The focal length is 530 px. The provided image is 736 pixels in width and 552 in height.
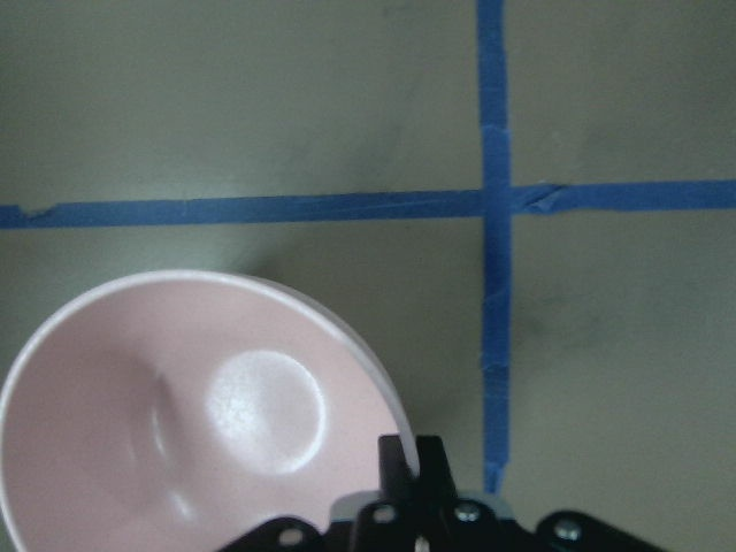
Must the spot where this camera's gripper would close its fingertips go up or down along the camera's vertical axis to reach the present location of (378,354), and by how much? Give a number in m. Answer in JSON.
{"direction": "up", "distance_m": 0.028}

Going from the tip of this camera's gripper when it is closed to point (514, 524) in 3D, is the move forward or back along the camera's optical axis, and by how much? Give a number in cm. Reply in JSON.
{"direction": "back", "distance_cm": 4.7}

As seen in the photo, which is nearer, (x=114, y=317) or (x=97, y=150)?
(x=114, y=317)

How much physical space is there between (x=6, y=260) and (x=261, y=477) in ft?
0.461

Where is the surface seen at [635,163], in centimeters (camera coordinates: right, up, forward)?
(9.3, 4.0, 18.6)

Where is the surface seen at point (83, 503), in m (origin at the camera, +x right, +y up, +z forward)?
(-0.085, -0.067, 0.159)

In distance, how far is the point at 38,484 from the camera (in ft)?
0.484

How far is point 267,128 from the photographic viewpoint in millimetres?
200

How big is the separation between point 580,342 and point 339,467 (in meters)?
0.098

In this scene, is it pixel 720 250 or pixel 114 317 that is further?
pixel 720 250

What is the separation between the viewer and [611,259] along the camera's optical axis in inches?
7.52

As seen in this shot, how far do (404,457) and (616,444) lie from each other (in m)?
0.103

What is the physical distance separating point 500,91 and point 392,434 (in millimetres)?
122

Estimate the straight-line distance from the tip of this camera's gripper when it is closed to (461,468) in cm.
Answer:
5.7

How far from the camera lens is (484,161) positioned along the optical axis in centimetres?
19.2

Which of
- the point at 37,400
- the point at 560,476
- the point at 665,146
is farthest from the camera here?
the point at 560,476

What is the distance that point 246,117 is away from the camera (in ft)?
0.657

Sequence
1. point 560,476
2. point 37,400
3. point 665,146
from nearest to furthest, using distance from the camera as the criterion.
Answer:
point 37,400
point 665,146
point 560,476

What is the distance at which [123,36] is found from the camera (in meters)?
0.202

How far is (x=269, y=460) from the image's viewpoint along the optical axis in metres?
0.189

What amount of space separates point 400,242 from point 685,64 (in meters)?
0.114

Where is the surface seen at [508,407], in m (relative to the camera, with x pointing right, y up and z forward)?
(0.053, -0.049, 0.203)

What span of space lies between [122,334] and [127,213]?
70 mm

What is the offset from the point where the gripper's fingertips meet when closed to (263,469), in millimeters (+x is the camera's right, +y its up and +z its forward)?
(-50, -10, 28)

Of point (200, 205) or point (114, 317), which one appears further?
point (200, 205)

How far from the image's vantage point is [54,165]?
21.2 cm

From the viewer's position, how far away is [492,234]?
0.640ft
